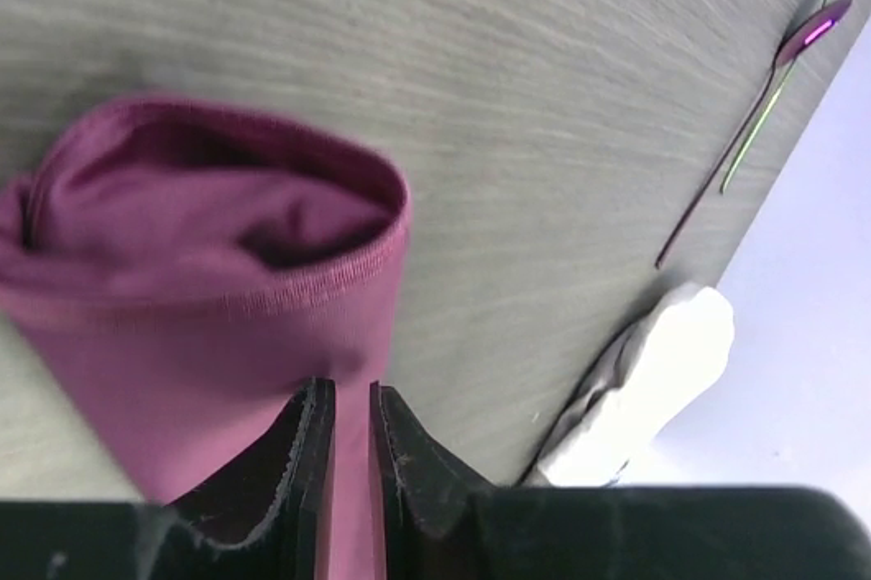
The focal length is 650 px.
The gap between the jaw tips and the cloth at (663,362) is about 42.0 cm.
